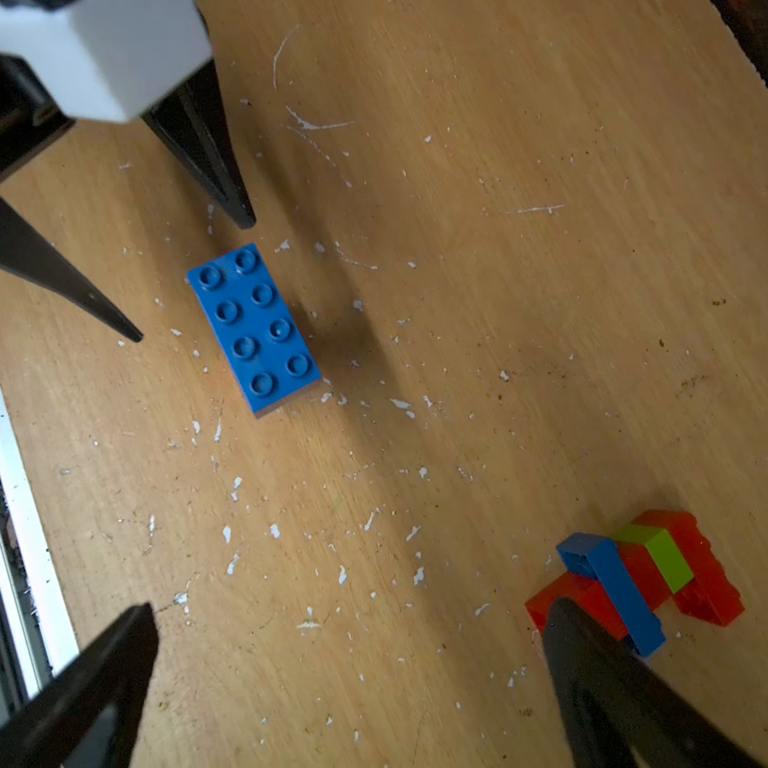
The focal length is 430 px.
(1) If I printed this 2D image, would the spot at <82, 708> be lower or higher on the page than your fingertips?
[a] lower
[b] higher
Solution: a
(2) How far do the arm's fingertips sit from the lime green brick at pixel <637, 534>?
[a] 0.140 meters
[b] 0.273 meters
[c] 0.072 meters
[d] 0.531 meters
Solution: b
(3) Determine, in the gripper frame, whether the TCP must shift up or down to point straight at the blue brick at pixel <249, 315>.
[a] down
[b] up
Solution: b
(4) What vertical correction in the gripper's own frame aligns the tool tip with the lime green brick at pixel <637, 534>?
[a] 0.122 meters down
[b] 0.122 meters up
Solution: a
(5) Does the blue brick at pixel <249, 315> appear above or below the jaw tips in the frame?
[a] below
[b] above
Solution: b
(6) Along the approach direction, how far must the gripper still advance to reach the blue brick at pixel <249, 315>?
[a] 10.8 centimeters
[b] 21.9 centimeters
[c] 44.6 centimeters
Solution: a
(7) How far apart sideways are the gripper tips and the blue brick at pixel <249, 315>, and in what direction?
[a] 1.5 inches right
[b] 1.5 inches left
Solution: b
